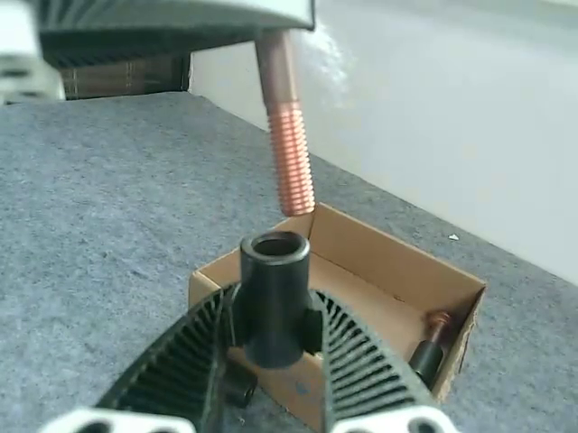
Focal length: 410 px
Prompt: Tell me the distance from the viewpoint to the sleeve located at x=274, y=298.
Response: 108 millimetres.

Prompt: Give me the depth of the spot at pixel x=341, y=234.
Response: 352 millimetres.

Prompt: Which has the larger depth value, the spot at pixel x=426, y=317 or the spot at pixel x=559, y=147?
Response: The spot at pixel x=559, y=147.

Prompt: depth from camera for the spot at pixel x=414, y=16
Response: 446 millimetres.

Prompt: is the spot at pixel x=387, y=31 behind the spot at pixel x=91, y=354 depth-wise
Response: Yes.

